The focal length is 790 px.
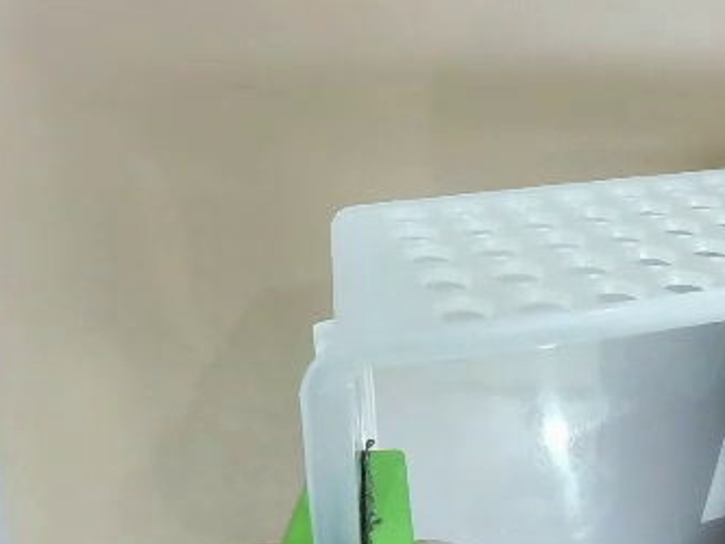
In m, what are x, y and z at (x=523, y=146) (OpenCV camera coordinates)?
(0.041, -0.032, 0.195)

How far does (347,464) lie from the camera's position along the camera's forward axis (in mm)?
115

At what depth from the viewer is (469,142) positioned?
19.5 centimetres

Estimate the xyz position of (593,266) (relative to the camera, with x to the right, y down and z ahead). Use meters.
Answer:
(0.038, -0.001, 0.126)

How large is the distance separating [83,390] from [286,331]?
0.065 meters

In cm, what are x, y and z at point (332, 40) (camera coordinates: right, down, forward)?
(-0.7, -5.6, 18.4)

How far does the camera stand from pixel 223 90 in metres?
0.188

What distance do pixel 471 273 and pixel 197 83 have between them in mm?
95

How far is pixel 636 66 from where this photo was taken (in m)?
0.187

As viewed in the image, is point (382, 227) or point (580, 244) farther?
point (382, 227)

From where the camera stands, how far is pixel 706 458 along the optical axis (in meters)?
0.229

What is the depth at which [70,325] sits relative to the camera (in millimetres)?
213

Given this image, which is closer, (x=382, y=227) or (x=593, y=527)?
(x=382, y=227)

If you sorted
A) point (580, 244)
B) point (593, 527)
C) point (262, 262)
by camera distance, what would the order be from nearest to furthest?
point (580, 244)
point (262, 262)
point (593, 527)

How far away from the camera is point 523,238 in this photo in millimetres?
143

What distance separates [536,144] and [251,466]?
12.6cm

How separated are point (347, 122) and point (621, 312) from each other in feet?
0.333

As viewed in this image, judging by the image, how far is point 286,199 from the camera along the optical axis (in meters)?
0.200

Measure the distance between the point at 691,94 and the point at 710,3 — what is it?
0.025 meters

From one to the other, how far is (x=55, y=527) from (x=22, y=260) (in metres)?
0.098

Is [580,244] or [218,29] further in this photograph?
[218,29]

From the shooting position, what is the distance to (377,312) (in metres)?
0.117

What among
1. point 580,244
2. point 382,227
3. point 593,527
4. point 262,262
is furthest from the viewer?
point 593,527
